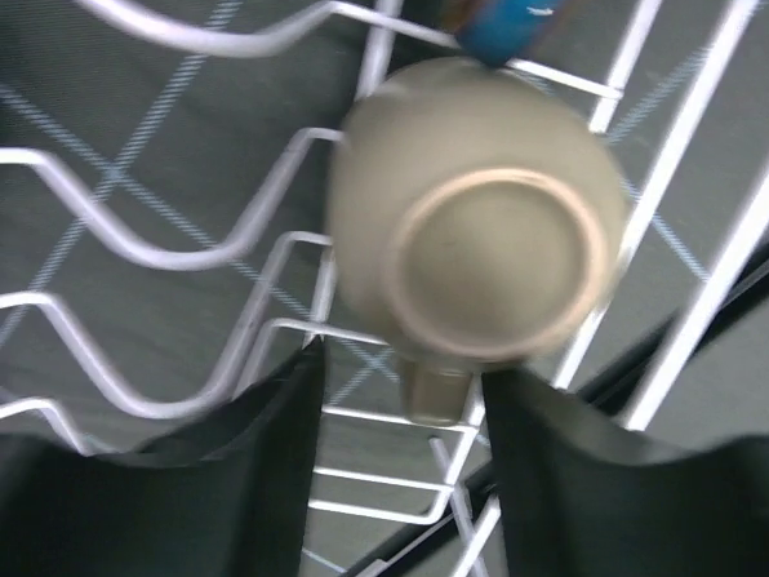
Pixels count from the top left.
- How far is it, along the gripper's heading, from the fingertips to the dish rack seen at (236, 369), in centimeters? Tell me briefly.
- 1.8 cm along the approach axis.
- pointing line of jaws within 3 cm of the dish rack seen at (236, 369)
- nope
